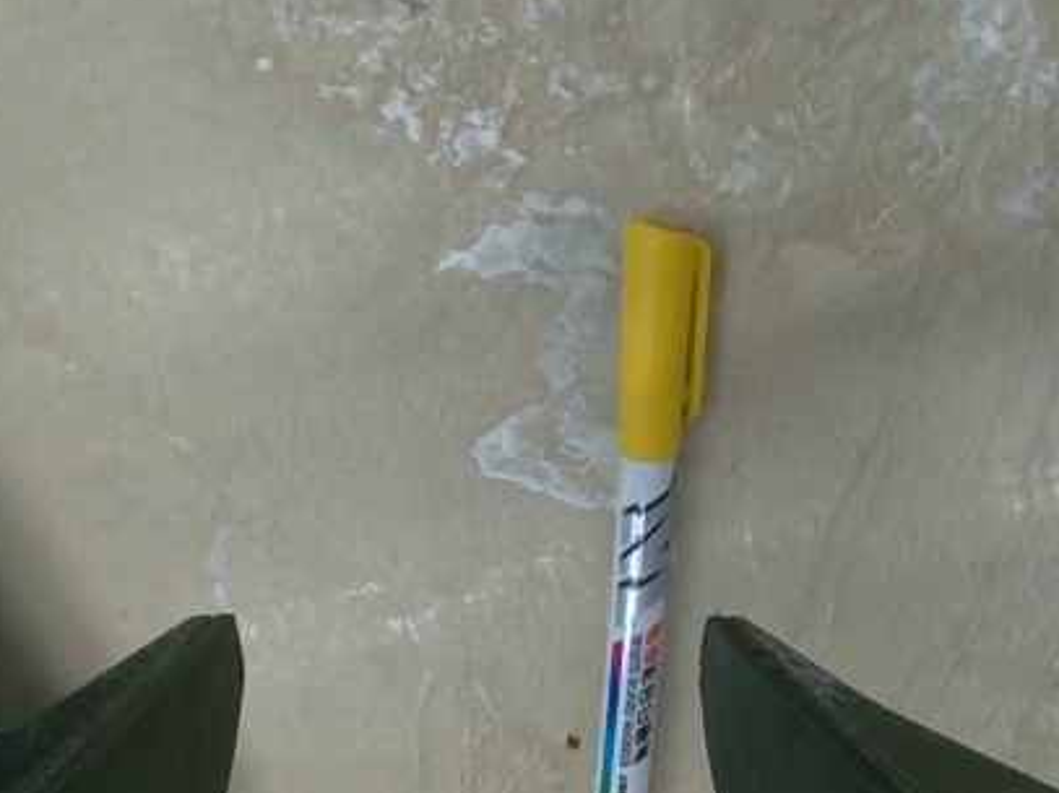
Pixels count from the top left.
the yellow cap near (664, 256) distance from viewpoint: 18.9 centimeters
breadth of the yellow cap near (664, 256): 1.5 centimeters
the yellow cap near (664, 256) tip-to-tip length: 4.0 centimeters
